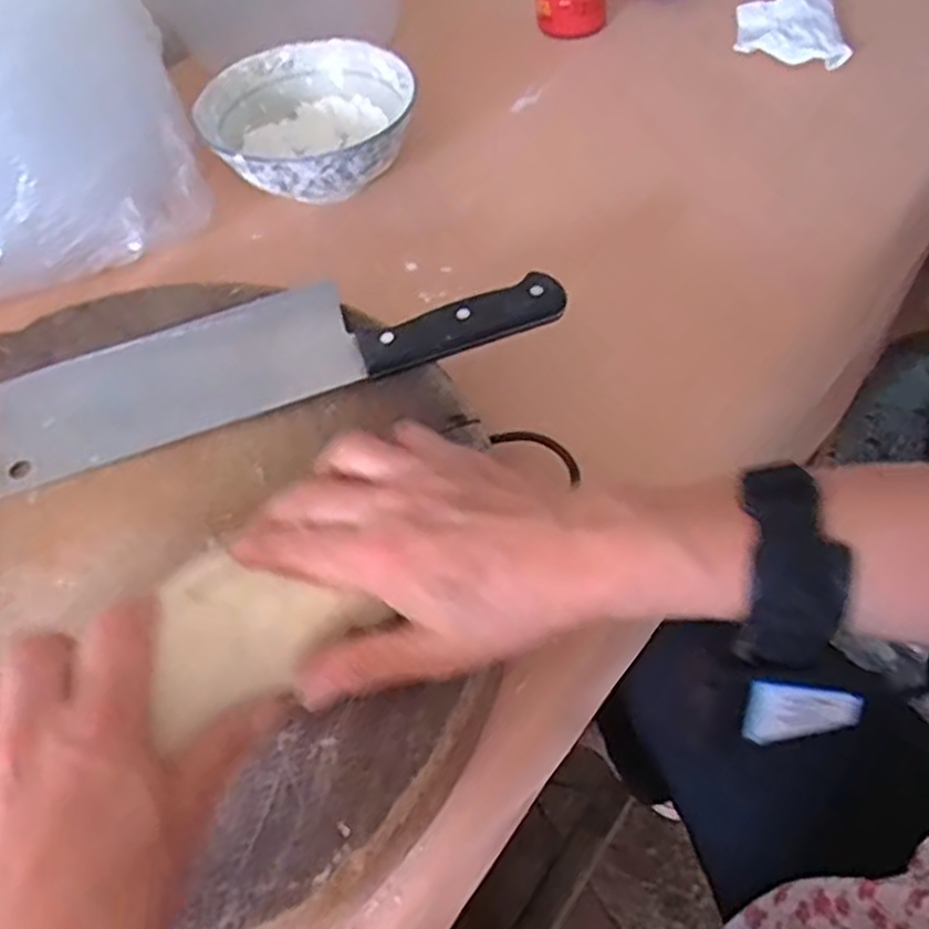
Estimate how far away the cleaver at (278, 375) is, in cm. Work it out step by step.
Opposite edges: (0, 455), (552, 277)
True size ≈ 31.1 cm
Apparent size = √((552 − 0)² + (455 − 277)²) = 580 px
Focal length ≈ 820 px
Distance from the camera = focal length × true size ÷ apparent size = 820 × 31.1 ÷ 580 = 44.0 cm
